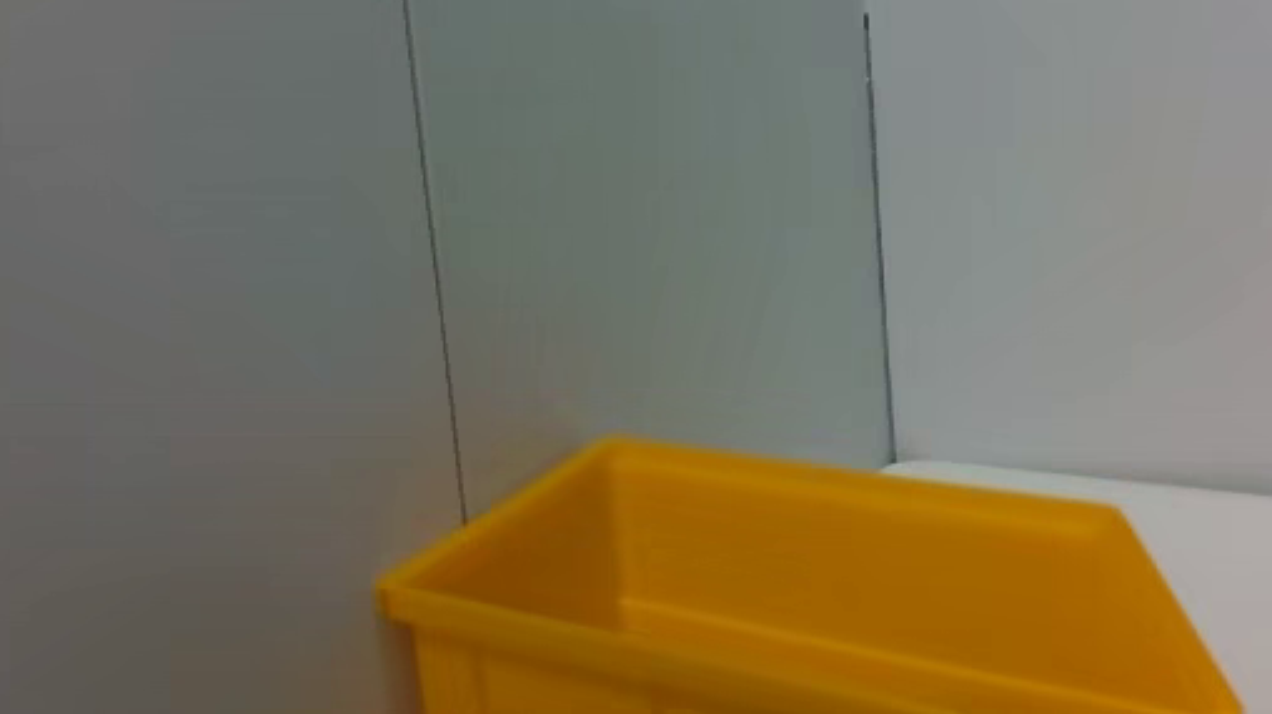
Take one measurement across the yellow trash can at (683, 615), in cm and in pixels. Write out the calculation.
True span ~ 23.8 cm
Opposite edges: (384, 615), (1185, 615)
Span in pixels = 1185 - 384 = 801 px
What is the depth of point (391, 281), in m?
0.468
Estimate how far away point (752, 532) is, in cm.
53.5
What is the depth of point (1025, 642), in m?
0.485
